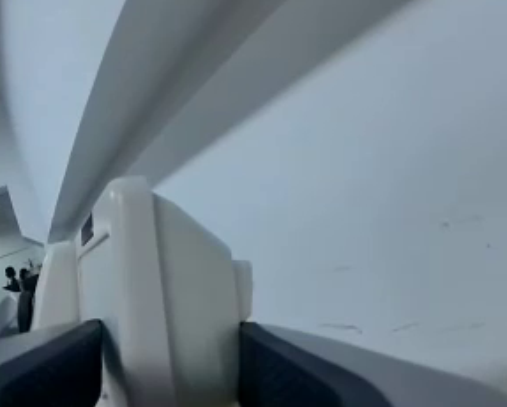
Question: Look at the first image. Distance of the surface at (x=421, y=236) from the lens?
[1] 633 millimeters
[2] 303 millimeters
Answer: 2

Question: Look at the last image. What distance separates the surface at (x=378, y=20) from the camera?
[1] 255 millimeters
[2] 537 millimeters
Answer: 1

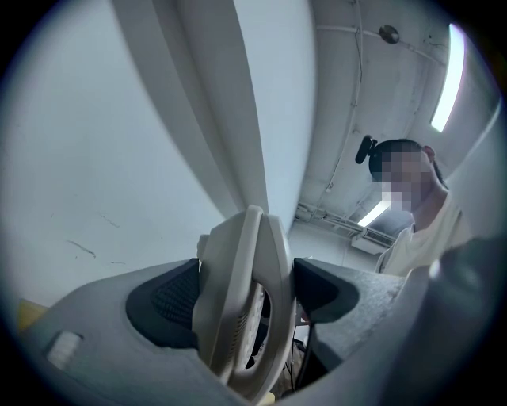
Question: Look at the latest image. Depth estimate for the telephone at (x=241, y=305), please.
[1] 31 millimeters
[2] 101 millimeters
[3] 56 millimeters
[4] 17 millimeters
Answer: 3

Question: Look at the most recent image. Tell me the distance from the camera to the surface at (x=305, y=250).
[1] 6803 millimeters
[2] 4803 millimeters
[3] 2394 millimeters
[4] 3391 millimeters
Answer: 4

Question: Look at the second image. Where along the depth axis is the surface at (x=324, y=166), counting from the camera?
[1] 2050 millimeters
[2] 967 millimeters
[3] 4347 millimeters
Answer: 1

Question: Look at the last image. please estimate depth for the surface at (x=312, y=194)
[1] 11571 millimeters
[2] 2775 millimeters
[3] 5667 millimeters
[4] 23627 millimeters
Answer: 2

